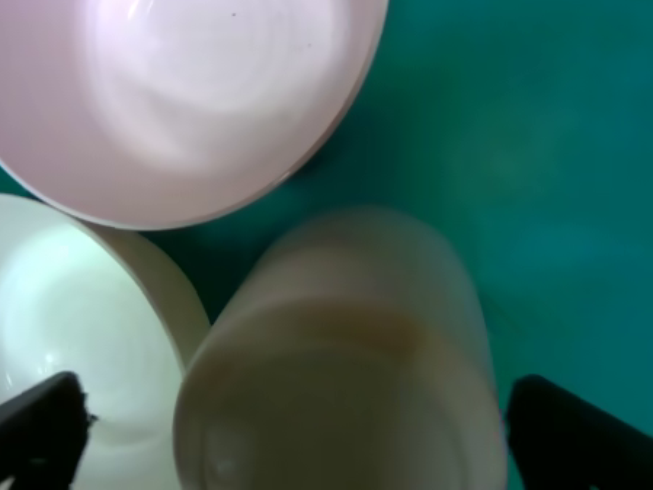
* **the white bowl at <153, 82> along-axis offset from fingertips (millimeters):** 91
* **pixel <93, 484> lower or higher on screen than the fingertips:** lower
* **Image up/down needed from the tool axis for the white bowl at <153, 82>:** up
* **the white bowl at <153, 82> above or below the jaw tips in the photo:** above
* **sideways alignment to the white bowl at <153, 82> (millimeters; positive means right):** -48
